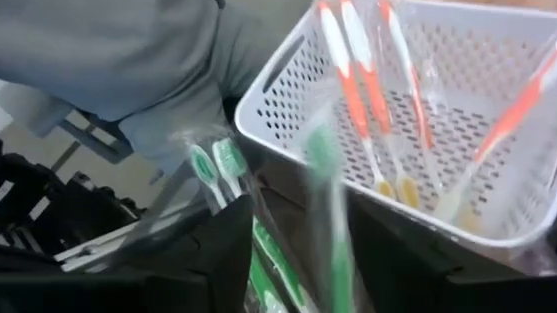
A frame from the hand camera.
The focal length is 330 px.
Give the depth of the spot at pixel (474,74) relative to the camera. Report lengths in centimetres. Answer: about 24.6cm
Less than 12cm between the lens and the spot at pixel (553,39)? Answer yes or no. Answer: no
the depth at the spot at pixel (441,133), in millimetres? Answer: about 268mm
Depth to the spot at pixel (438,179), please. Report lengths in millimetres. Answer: about 249mm
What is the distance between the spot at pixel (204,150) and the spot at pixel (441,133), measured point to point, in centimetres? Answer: about 19.2cm
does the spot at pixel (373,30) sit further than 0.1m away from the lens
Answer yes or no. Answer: yes
